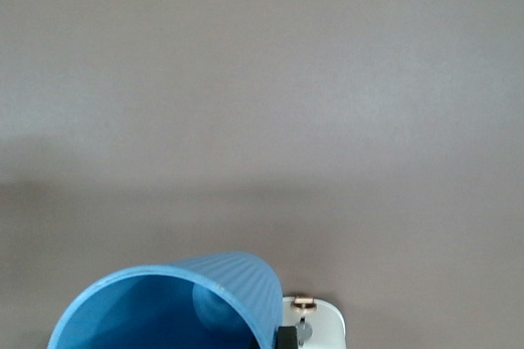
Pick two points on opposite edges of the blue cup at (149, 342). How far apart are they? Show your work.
Real size: about 7.9 cm
Edges: (50, 338), (272, 348)
Size in the image = sqrt((272 - 50)^2 + (348 - 338)^2) = 222 px
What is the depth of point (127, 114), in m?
0.578
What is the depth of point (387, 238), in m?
0.591
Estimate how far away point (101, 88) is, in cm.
57.3
